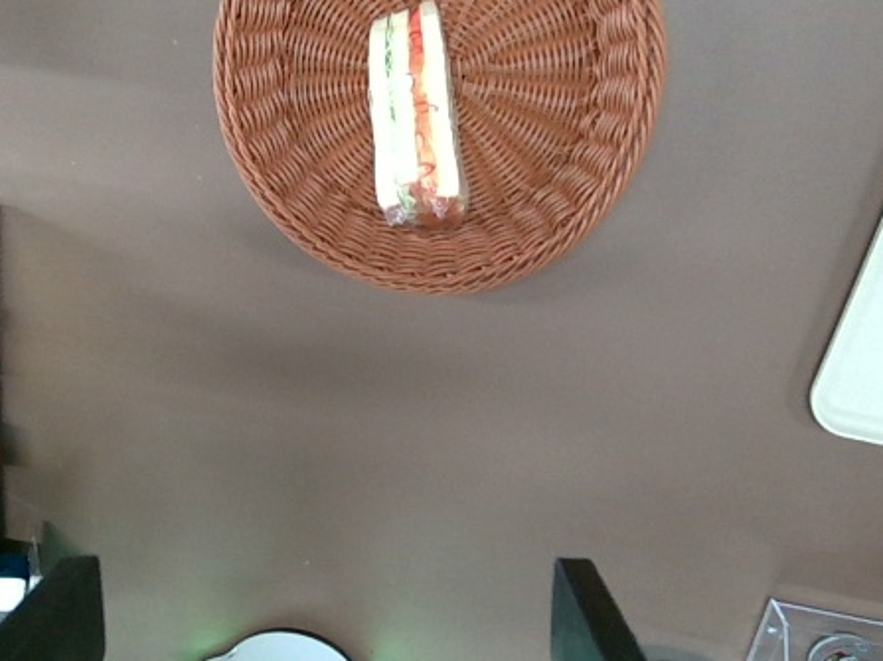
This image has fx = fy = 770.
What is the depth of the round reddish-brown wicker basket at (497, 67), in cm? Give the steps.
Actual size: about 29.0 cm
Edges: (214, 67), (662, 67)
Size in the image = 662 - 214 = 448 px
Distance = focal length * actual size / size in the image = 770 * 29.0 / 448 = 49.8 cm
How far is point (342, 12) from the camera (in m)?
0.531
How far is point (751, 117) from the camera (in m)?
0.528
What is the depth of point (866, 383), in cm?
57.5
